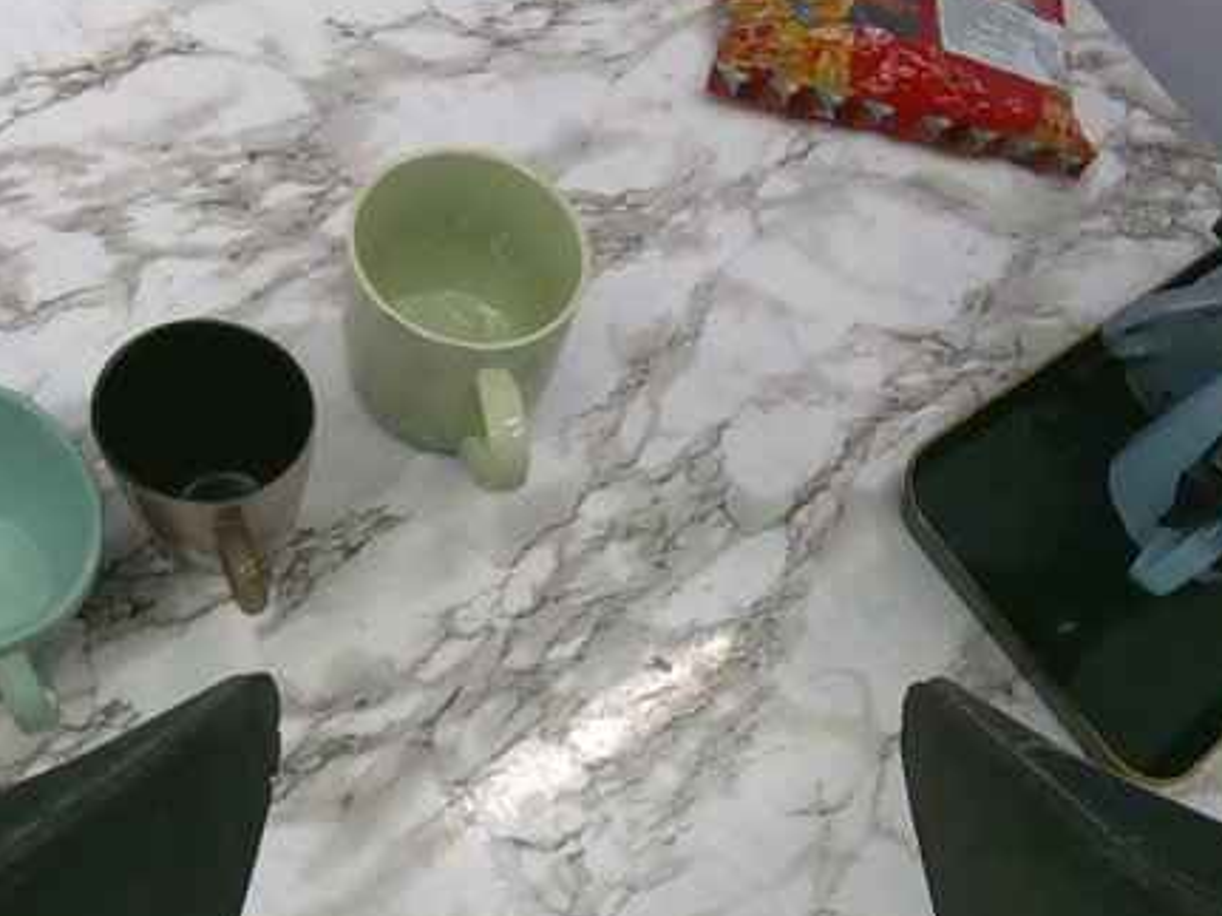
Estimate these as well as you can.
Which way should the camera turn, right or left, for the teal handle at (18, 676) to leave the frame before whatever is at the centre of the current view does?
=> Right
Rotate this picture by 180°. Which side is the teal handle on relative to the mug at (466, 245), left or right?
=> Right
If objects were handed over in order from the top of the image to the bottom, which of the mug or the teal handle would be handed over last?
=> The teal handle
